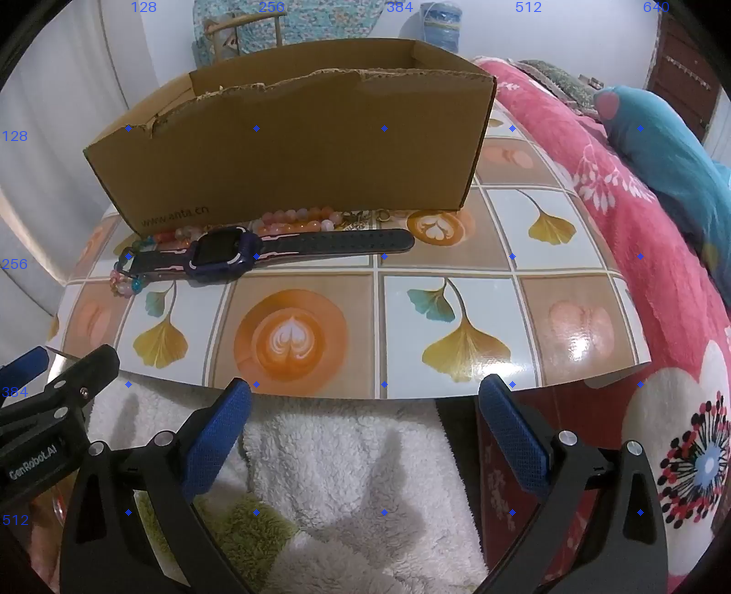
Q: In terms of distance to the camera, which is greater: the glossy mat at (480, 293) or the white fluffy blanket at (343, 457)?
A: glossy mat
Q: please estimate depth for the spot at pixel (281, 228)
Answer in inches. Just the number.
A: 7.6
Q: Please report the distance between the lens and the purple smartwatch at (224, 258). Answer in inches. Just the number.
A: 6.6
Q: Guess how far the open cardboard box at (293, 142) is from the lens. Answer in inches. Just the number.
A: 5.9
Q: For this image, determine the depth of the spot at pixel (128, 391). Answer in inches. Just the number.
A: 5.5
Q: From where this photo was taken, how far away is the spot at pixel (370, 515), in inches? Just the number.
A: 4.4
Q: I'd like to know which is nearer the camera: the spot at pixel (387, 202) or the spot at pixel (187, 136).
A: spot at pixel (187, 136)
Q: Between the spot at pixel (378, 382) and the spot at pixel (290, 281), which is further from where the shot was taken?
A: spot at pixel (290, 281)
